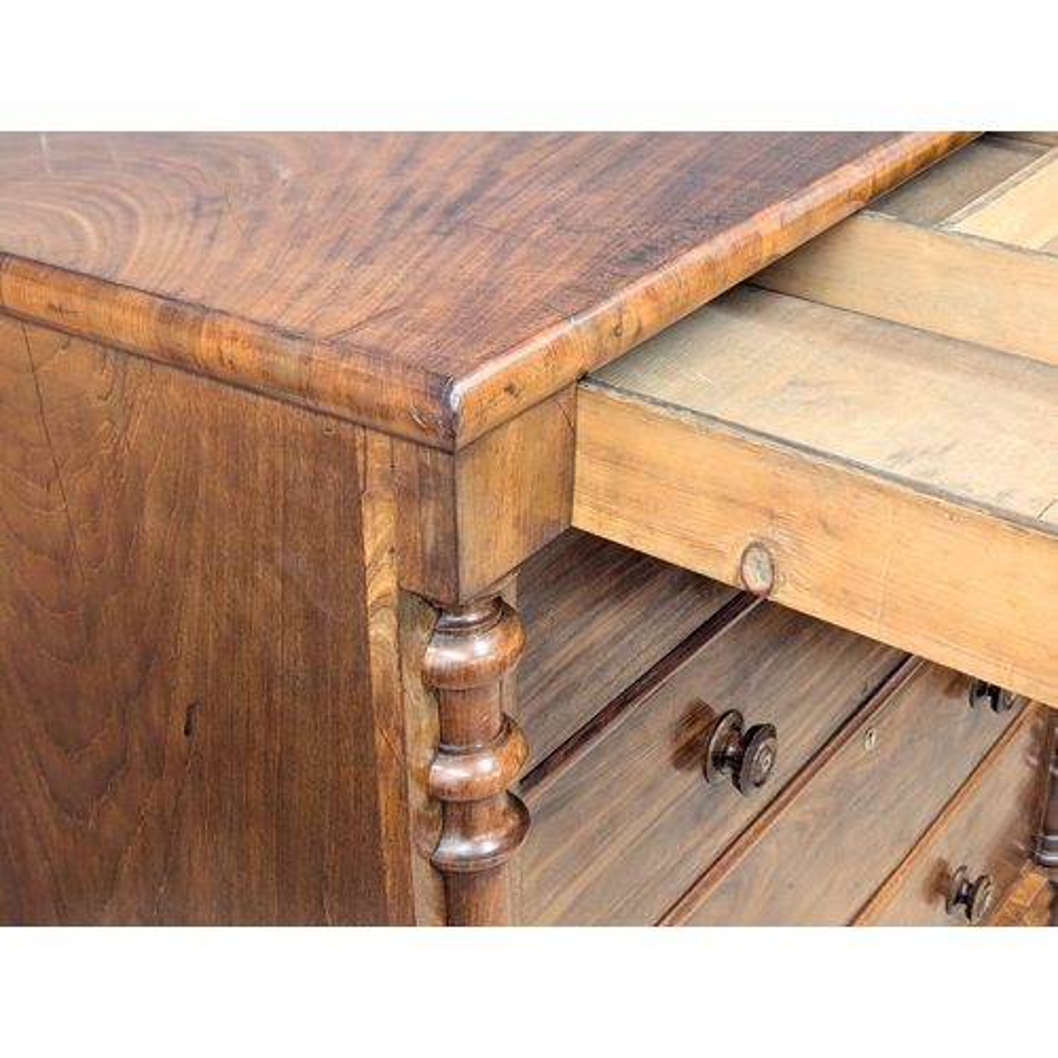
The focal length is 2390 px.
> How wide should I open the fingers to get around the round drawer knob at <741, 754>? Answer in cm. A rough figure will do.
6
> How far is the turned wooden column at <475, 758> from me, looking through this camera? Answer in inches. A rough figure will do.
53
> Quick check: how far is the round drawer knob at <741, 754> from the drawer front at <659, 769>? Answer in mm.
76
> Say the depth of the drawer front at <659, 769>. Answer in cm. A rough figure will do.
158
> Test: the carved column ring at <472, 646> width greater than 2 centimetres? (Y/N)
Y.
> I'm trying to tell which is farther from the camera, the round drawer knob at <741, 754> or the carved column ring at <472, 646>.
round drawer knob
